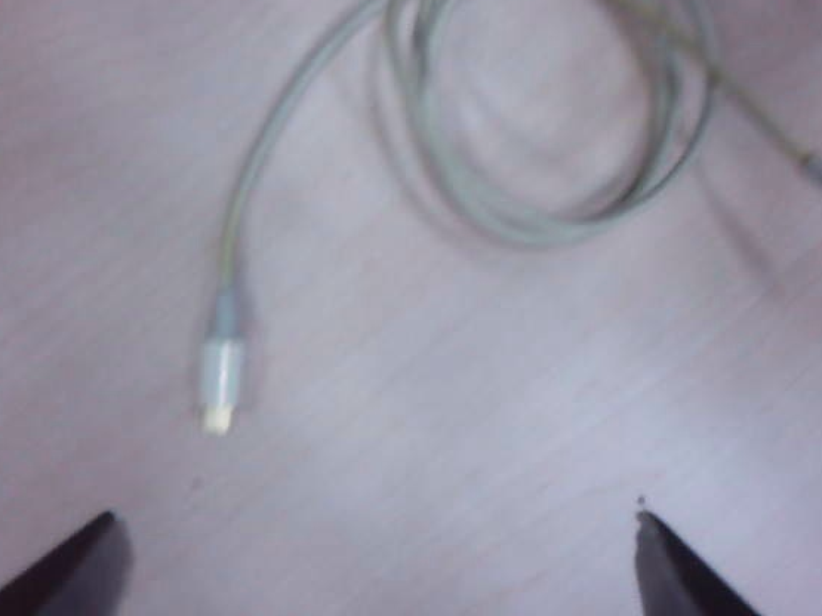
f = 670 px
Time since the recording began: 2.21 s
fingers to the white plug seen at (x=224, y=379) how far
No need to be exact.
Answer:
9 cm
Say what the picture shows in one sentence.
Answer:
A blurry view from above of a light-coloured cable with a connector, resting on a pale surface in front of a dark gripper.
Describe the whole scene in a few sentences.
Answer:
A pale cable lies partly coiled on a light, faintly streaked surface, with one connector end pointing toward the bottom of the view. Another end of the cable reaches the right edge. Two dark gripper tips show at the lower corners, and the image is blurry.
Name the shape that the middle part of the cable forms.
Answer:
A rounded loop or coil
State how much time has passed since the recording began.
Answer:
2.21 s
